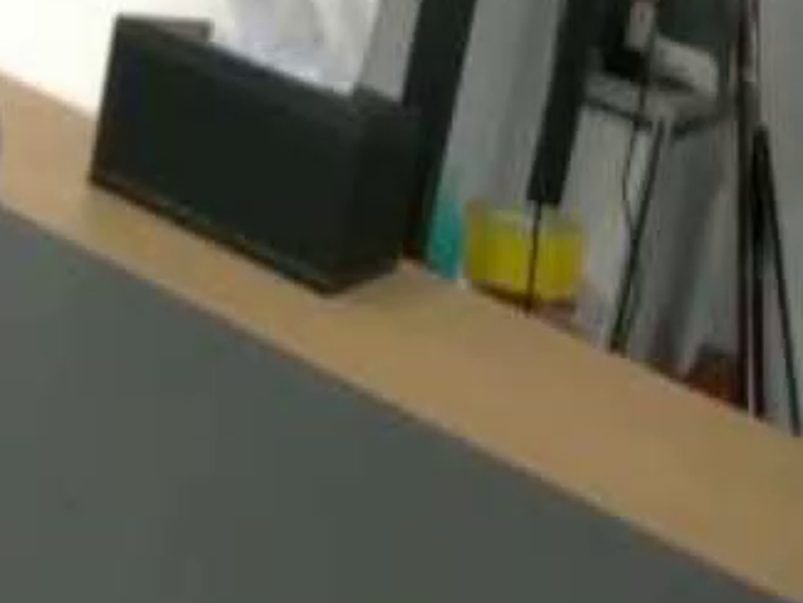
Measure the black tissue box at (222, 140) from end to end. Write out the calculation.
Real size ≈ 23.0 cm
Opposite edges: (104, 93), (409, 216)
Size in pixels = √((409 - 104)² + (216 - 93)²) = 329 px
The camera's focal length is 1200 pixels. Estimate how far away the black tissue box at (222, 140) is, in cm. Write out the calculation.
Depth = focal length × real size / size in pixels = 1200 × 23.0 / 329 = 83.9 cm
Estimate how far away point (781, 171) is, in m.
2.981
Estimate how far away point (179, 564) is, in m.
0.449
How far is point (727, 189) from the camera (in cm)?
294.6
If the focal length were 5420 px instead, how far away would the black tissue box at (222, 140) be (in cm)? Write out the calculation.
Depth = focal length × real size / size in pixels = 5420 × 23.0 / 329 = 378.9 cm
